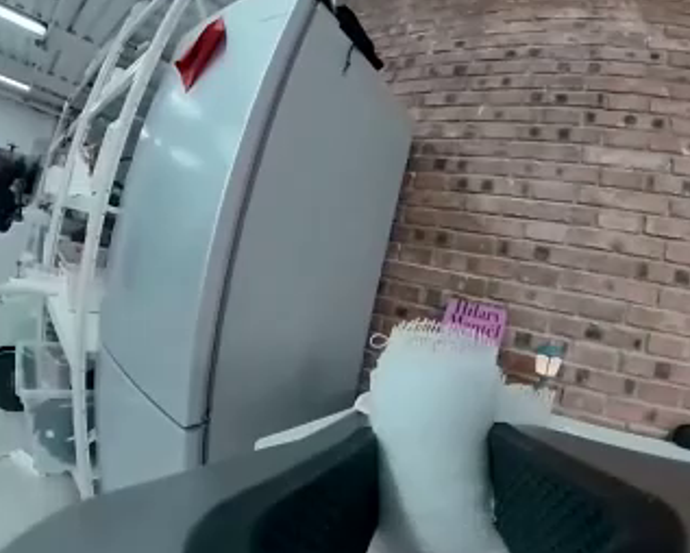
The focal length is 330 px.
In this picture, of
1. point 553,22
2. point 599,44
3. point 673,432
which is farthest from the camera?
point 553,22

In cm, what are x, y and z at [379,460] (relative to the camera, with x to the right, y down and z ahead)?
(0.9, 5.6, 9.3)

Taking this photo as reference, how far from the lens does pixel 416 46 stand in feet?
3.50

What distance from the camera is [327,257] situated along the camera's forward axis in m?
0.75

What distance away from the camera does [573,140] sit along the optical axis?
711 mm

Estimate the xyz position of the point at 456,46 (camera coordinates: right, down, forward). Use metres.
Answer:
(0.351, -0.818, 0.968)

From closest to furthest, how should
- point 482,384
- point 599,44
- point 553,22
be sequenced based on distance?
point 482,384 < point 599,44 < point 553,22

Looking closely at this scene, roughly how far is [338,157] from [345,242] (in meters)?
0.20

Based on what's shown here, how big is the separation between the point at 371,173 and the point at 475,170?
1.054 feet

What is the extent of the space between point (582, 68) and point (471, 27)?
44.5 cm

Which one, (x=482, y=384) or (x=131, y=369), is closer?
(x=482, y=384)

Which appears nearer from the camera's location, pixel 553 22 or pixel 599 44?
pixel 599 44

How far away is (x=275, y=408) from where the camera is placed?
0.70 meters

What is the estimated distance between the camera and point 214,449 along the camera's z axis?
1.905 ft

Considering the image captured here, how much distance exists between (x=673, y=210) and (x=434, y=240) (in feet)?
2.18

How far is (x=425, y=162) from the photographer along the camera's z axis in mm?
982

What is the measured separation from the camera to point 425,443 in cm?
8.5

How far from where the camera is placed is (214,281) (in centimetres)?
52.8

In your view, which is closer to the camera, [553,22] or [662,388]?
[662,388]

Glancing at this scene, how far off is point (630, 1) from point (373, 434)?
4.533 feet

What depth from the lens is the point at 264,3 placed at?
553 millimetres

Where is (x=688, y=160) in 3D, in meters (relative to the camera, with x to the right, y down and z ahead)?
(0.848, -0.308, 0.515)

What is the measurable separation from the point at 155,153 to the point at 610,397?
120.2 cm
